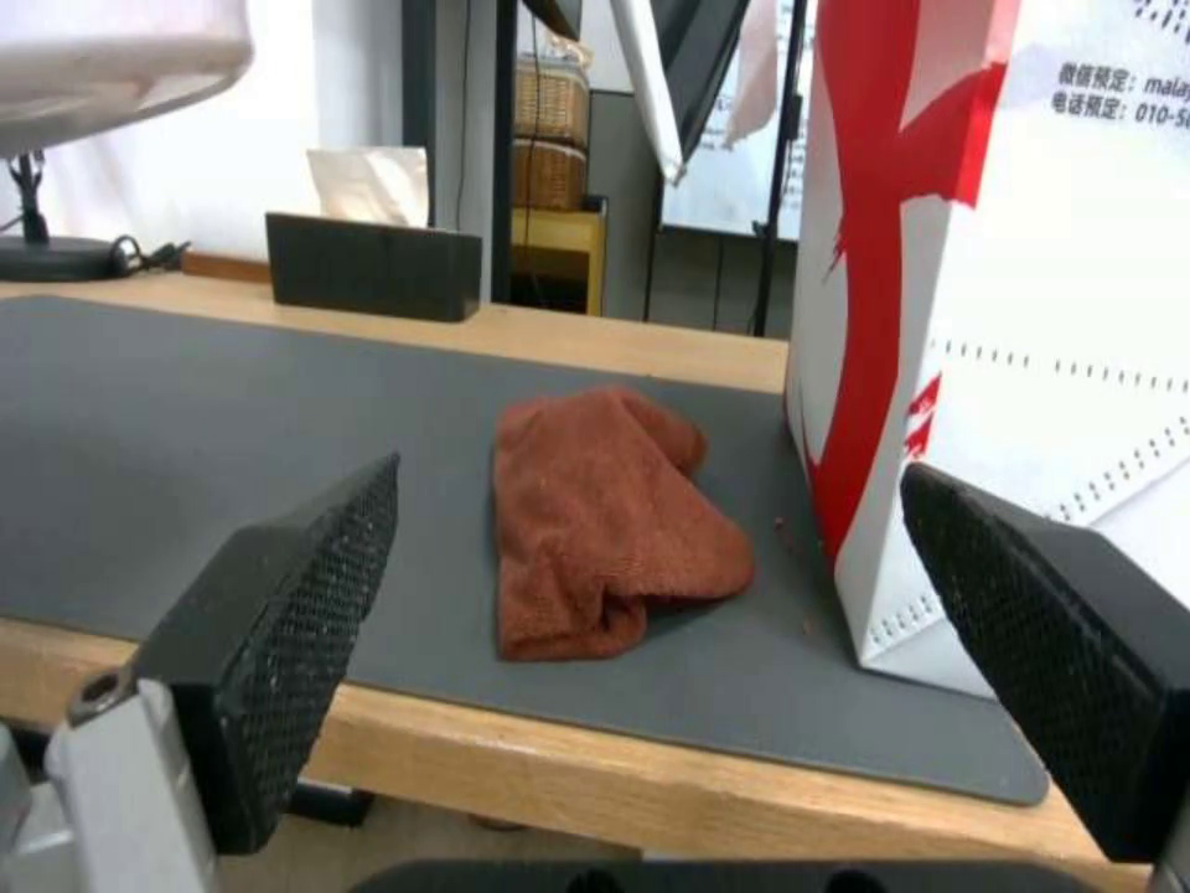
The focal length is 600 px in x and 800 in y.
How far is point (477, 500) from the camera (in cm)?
33.0
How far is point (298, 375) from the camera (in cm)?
48.6
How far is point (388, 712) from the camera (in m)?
0.201
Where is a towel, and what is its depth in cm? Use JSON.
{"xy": [609, 531], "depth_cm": 22.9}
